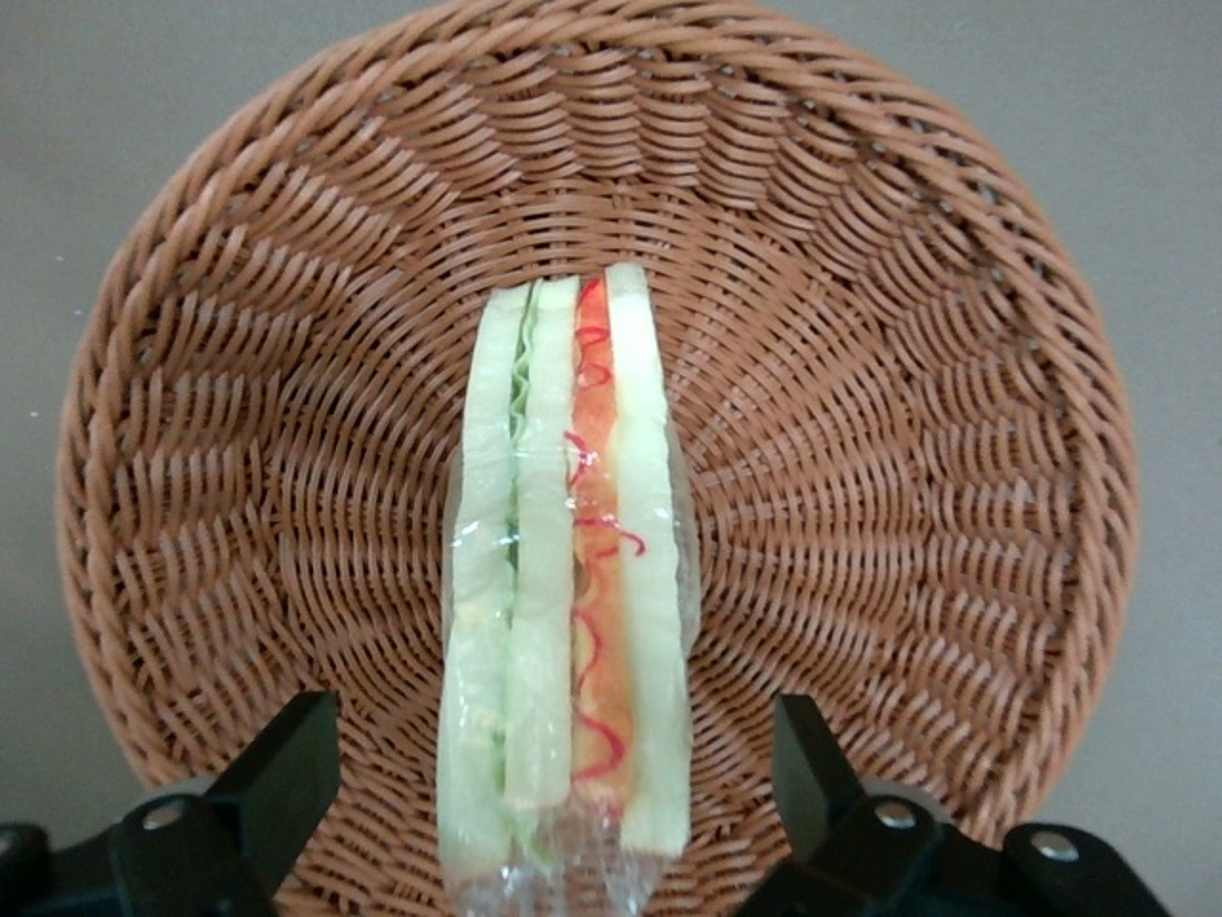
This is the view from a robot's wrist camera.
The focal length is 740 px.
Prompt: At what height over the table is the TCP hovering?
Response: 0.098 metres

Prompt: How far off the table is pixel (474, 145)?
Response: 0.031 metres

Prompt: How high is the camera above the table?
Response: 0.248 metres

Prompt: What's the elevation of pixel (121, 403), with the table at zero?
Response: 0.053 metres

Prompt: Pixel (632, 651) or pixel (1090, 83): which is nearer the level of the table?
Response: pixel (1090, 83)

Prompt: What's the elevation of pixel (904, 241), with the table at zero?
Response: 0.040 metres

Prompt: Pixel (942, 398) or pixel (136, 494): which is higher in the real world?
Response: pixel (136, 494)

